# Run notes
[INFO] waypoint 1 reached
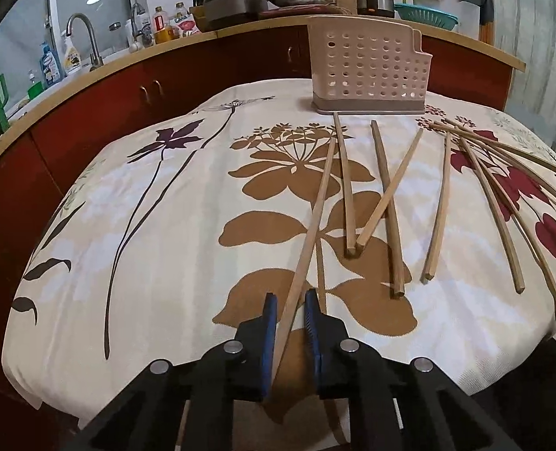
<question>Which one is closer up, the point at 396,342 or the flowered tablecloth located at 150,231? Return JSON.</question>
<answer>{"value": "point at 396,342"}</answer>
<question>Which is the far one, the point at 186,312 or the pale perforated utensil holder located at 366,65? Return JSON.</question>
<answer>{"value": "pale perforated utensil holder located at 366,65"}</answer>
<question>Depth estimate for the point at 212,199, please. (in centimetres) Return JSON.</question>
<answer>{"value_cm": 20.3}</answer>
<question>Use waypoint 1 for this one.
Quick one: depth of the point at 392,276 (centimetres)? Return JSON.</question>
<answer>{"value_cm": 13.2}</answer>
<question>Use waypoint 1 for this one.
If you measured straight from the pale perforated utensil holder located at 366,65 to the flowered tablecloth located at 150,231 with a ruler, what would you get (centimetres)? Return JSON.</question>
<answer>{"value_cm": 32.3}</answer>
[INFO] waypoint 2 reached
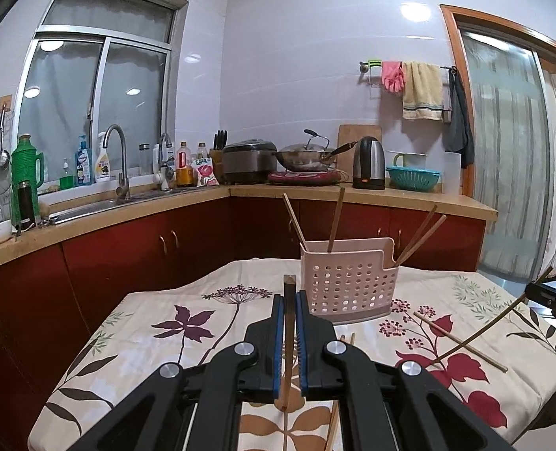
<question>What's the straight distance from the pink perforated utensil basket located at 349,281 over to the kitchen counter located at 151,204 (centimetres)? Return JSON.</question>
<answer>{"value_cm": 68.4}</answer>
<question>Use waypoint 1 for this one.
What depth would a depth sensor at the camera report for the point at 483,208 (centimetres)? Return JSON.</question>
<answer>{"value_cm": 16.0}</answer>
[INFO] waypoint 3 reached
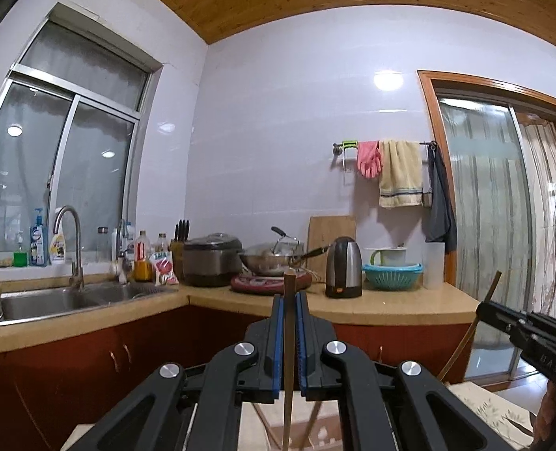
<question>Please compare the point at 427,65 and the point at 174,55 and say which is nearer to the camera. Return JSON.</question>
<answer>{"value": "point at 427,65"}</answer>
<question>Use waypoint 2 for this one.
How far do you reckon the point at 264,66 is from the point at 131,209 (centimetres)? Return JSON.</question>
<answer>{"value_cm": 141.3}</answer>
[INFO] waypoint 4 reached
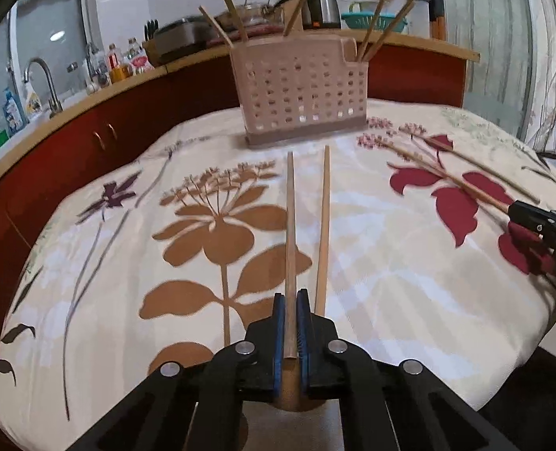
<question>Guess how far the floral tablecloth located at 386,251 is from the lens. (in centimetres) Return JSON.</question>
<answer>{"value_cm": 16.2}</answer>
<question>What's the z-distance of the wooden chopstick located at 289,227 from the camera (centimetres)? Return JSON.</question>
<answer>{"value_cm": 18.0}</answer>
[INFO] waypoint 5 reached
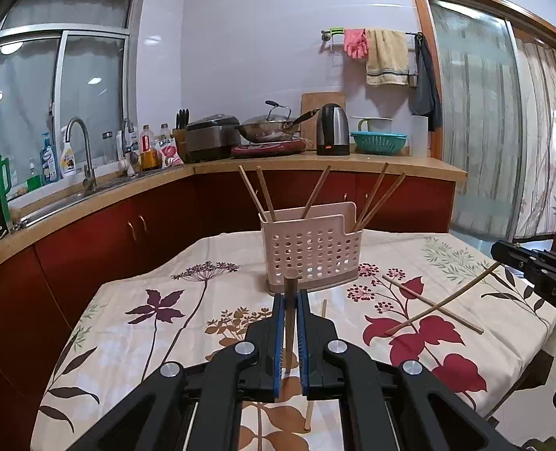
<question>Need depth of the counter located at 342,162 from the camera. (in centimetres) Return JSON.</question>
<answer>{"value_cm": 81.2}</answer>
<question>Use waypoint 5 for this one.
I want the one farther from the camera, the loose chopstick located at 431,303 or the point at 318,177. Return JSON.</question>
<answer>{"value": "point at 318,177"}</answer>
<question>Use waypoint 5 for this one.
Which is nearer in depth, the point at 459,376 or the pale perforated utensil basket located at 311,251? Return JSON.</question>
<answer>{"value": "point at 459,376"}</answer>
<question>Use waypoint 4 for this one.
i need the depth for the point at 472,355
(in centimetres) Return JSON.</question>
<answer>{"value_cm": 9.1}</answer>
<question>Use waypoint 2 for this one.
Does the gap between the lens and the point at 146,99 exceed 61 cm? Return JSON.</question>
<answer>{"value": true}</answer>
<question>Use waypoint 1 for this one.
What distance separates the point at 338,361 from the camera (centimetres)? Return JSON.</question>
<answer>{"value_cm": 6.4}</answer>
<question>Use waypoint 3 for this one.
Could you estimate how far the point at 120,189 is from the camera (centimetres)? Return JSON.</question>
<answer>{"value_cm": 135.0}</answer>
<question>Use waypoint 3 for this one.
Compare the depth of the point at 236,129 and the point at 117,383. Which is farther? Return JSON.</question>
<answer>{"value": "point at 236,129"}</answer>
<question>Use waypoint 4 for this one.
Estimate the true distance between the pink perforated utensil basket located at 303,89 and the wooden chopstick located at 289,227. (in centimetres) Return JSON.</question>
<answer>{"value_cm": 20.1}</answer>
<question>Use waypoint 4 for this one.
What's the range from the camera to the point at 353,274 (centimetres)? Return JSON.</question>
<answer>{"value_cm": 15.3}</answer>
